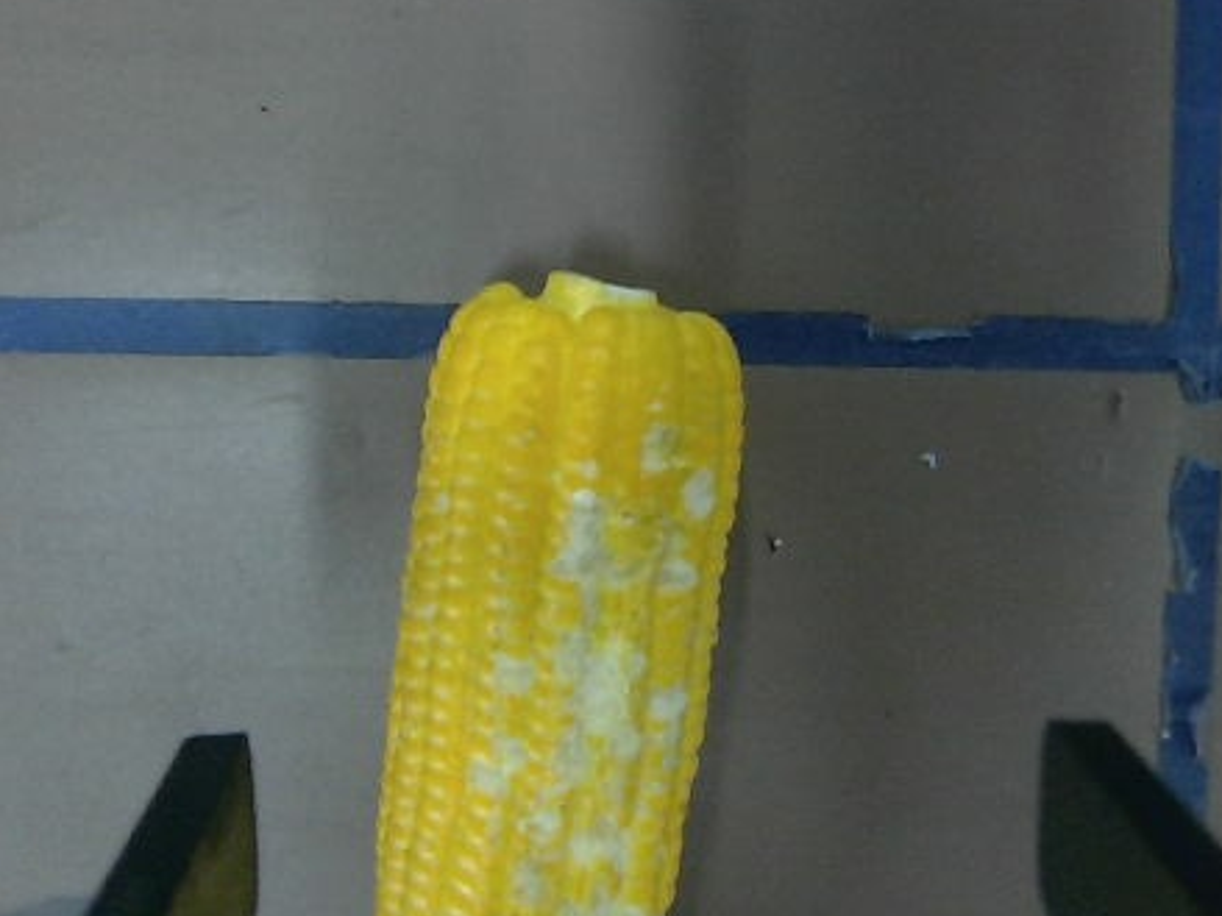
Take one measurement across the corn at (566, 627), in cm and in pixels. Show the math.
True size ≈ 4.5 cm
Opposite edges: (404, 607), (711, 646)
Size in the image = √((711 - 404)² + (646 - 607)²) = 309 px
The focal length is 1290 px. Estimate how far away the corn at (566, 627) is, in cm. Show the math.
Distance from the camera = focal length · true size / size in the image = 1290 · 4.5 / 309 = 18.8 cm
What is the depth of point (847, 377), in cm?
22.3
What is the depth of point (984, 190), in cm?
22.2
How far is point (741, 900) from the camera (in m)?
0.23
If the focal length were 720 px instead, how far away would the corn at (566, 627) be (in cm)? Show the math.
Distance from the camera = focal length · true size / size in the image = 720 · 4.5 / 309 = 10.5 cm
